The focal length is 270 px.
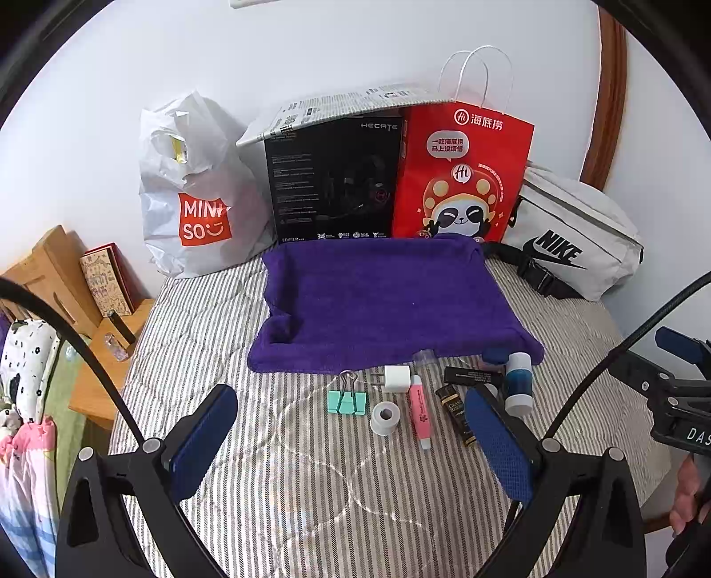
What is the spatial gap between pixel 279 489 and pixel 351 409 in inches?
4.66

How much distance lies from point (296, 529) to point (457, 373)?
25.3 cm

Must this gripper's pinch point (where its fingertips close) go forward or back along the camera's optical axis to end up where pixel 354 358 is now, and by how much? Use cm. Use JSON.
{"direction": "forward", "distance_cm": 17.9}

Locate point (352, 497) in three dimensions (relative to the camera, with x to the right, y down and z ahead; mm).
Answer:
(2, 187, 224)

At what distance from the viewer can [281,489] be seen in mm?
227

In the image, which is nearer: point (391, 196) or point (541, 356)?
point (541, 356)

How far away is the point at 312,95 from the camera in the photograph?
14.43 inches

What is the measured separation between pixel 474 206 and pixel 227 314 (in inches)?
17.66

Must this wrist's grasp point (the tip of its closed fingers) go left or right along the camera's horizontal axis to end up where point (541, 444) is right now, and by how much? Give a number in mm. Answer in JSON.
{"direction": "right", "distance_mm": 60}

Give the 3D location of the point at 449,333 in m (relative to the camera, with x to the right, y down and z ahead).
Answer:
(0.136, 0.034, 0.357)

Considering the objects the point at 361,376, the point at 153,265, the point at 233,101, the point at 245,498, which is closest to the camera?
the point at 245,498

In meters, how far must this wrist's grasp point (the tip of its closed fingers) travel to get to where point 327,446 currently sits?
0.173

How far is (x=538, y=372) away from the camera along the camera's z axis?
0.313 meters

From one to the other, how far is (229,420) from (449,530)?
0.816ft

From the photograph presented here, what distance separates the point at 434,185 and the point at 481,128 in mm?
131

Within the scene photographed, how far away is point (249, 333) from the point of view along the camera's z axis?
0.360 m

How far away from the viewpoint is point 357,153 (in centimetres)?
37.1

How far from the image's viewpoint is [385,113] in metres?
0.330

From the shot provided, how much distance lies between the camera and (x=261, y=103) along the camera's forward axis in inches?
14.48

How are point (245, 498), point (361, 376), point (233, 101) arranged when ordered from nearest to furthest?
point (245, 498), point (361, 376), point (233, 101)

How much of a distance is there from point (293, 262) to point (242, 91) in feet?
1.124

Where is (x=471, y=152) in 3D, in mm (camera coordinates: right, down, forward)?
(196, -253, 358)

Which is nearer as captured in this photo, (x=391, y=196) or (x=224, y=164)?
(x=224, y=164)

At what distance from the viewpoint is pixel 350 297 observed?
399 mm

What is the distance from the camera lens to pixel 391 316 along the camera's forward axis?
37.6cm

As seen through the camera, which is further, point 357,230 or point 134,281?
point 134,281

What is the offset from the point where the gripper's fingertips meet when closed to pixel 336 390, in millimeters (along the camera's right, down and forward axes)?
(-16, 60, 176)
